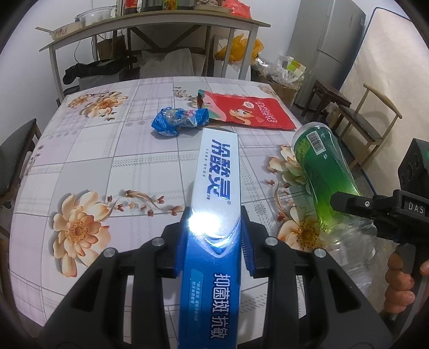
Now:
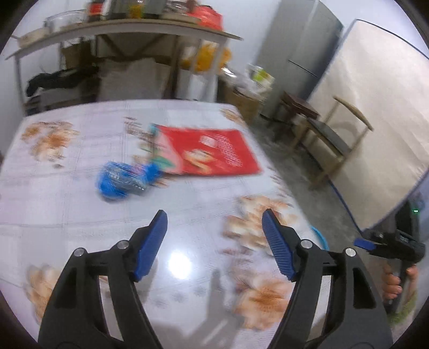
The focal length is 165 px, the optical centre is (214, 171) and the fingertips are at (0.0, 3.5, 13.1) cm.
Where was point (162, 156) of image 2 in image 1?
[209, 109]
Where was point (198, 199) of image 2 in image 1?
[241, 141]
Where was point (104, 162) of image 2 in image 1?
[155, 114]
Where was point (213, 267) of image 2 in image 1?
[256, 193]
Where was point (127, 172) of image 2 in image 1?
[180, 114]
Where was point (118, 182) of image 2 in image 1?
[172, 121]
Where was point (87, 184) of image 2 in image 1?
[139, 127]
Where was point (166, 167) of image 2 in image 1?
[213, 117]
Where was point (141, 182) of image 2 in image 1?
[193, 122]
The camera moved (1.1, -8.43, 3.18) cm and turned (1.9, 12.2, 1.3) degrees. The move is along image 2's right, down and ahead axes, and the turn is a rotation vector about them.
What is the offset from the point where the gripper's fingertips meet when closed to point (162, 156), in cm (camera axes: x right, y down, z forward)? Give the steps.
Same point in image 1: (209, 109)
Lens distortion: too large to triangulate
Depth ≈ 27.0 cm
Right of the camera ≈ -8.9 cm
Down from the camera ≈ -2.5 cm
Offset = (right, down, depth) - fingertips = (-8.9, -2.5, 27.0) - (0.0, 3.5, 13.1) = (-8.9, -6.0, 13.9) cm
Between the fingers? no
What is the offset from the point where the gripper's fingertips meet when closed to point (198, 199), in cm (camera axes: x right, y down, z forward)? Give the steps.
Same point in image 1: (241, 141)
Lens distortion: small
Without the rotation = (241, 141) rotated by (-1.9, -12.2, -1.3) degrees = (205, 147)
Shift in y = 147 - 199 = -52 px
Pixels from centre = 147 - 171 = -24 px
Depth = (focal length × move down - pixels from centre × move ahead) / shift = (165 × (-8.43) - (-24) × 3.18) / (-52) = (-1390.95 - (-76.32)) / (-52) = -1314.63 / (-52) = 25.3 cm
Right of the camera ≈ -2.6 cm
Down from the camera ≈ 4.3 cm
Offset = (right, down, depth) - fingertips = (-2.6, 4.3, 25.3) - (0.0, 3.5, 13.1) = (-2.6, 0.8, 12.2) cm
Between the fingers? no
